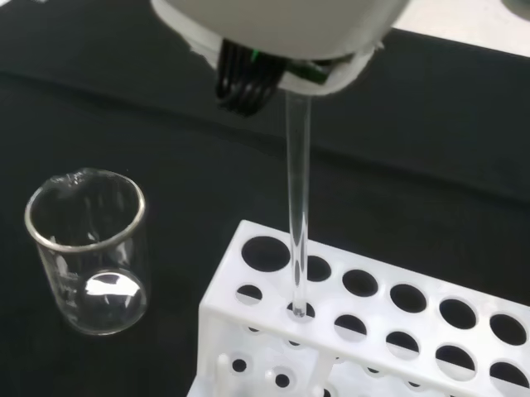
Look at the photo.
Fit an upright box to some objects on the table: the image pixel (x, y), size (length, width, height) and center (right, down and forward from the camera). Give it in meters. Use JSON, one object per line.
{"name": "clear glass beaker", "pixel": [87, 226], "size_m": [0.068, 0.065, 0.097], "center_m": [-0.114, 0.039, 0.341]}

